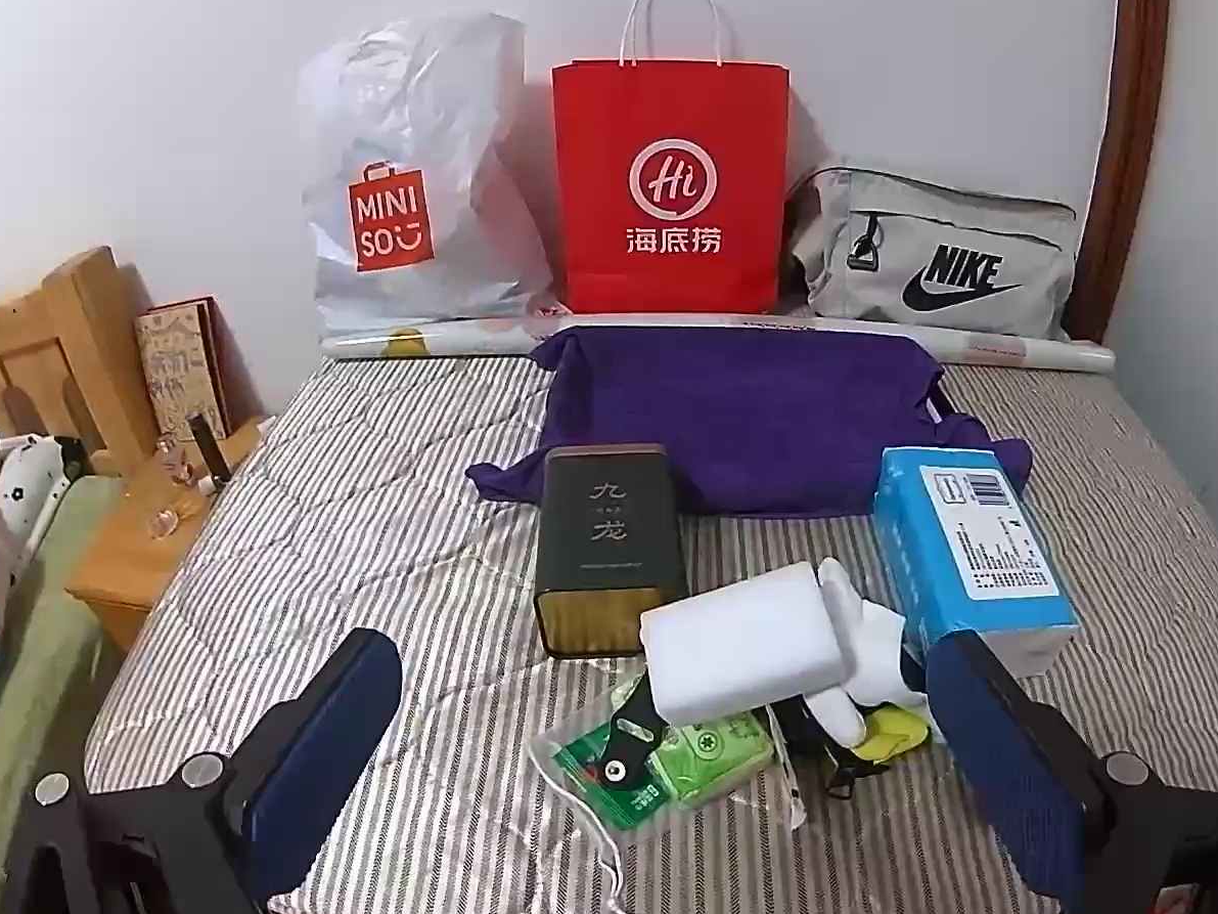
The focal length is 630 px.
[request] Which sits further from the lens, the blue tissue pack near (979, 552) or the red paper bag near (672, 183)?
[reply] The red paper bag.
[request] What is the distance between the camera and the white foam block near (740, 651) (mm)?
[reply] 250 millimeters.
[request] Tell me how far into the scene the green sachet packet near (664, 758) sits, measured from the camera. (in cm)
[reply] 27.6 centimeters.
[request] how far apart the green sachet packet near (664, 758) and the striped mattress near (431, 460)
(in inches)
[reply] 12.5 inches.
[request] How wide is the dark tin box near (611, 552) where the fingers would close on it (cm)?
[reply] 7.9 centimeters.
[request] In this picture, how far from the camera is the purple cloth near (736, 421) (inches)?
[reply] 20.6 inches.
